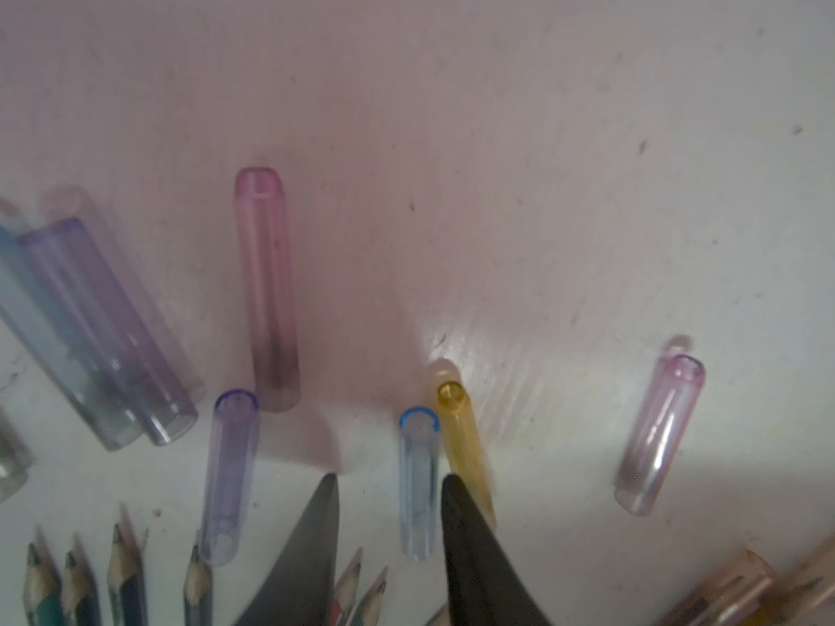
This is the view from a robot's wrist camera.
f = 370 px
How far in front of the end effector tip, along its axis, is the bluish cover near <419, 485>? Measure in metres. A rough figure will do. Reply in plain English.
Along the tool axis, the bluish cover near <419, 485> sits beyond the tool tip by 0.01 metres.
